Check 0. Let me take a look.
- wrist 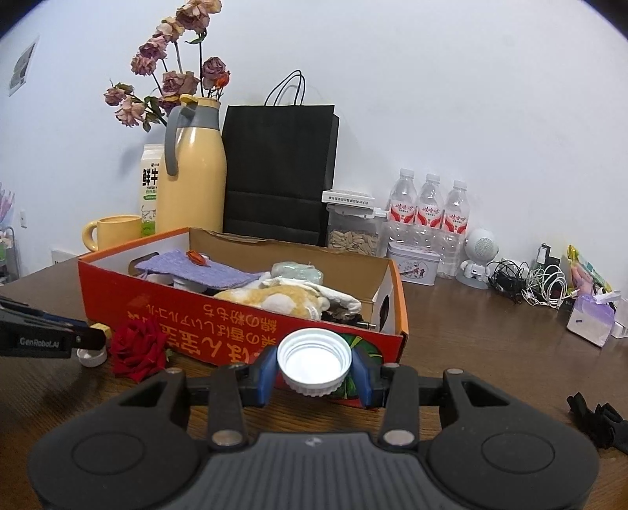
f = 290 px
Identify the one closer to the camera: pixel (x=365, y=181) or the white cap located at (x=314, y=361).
the white cap located at (x=314, y=361)
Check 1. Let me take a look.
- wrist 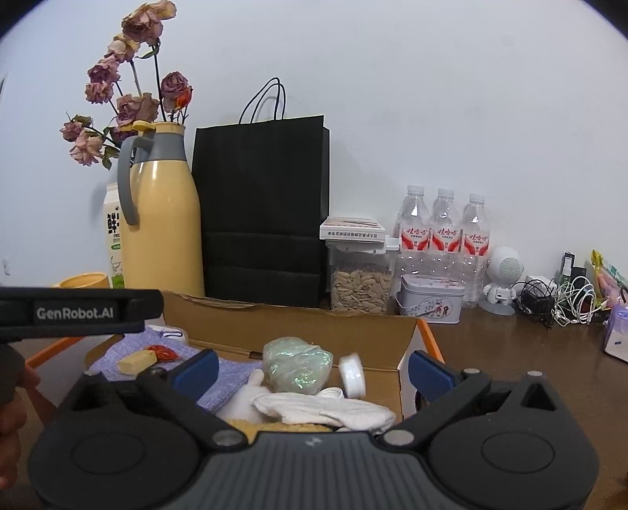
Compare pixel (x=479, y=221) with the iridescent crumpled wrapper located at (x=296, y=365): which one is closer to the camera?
the iridescent crumpled wrapper located at (x=296, y=365)
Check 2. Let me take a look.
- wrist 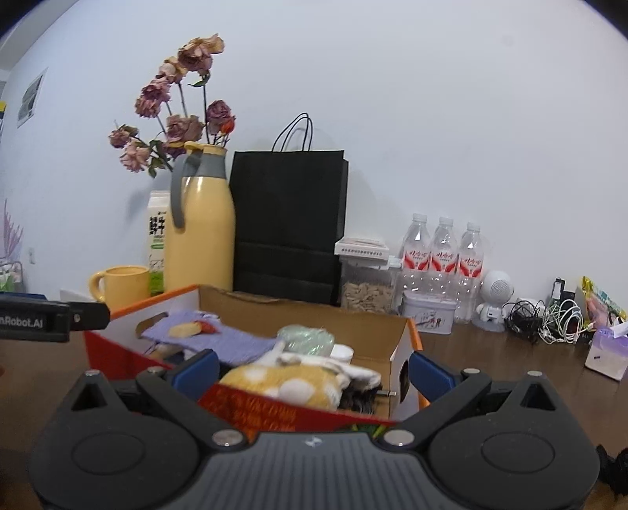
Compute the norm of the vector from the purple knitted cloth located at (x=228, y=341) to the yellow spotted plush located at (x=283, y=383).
roughly 11.5 centimetres
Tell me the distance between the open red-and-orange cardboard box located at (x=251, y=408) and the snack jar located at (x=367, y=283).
roughly 40.0 centimetres
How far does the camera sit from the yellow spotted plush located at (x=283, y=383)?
roughly 20.2 centimetres
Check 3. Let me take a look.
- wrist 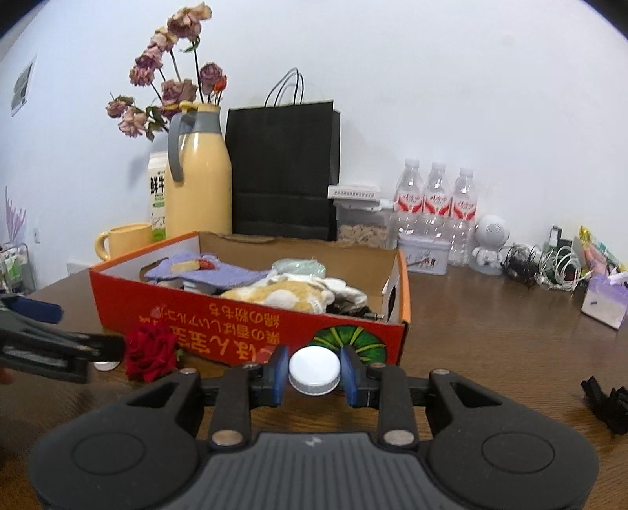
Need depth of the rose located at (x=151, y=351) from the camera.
roughly 20.7 centimetres
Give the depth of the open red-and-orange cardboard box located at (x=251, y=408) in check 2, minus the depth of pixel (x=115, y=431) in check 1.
13.5 centimetres
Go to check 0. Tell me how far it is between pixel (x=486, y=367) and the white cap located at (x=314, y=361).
roughly 25.1 centimetres
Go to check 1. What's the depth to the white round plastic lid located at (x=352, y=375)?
roughly 26.2 centimetres
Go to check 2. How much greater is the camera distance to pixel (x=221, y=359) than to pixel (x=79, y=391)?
roughly 18.6 centimetres
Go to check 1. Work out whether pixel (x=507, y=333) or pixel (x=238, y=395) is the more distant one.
pixel (x=507, y=333)
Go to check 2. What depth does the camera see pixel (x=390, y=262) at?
roughly 51.7 centimetres
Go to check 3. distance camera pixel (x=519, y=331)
roughly 32.0 centimetres
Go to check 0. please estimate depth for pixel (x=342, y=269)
roughly 40.9 centimetres
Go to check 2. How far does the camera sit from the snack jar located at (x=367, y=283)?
roughly 54.6 centimetres
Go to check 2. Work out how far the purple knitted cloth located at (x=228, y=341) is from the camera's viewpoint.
roughly 29.5 centimetres
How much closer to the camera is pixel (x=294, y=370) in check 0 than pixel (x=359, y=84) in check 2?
45.3 centimetres
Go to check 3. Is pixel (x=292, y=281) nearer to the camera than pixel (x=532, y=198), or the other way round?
pixel (x=292, y=281)
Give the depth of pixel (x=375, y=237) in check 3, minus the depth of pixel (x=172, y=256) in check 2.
7.7 centimetres
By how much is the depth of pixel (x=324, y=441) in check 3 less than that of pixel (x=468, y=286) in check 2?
51.4 centimetres
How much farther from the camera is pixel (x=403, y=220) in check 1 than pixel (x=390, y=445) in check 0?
45.8 centimetres
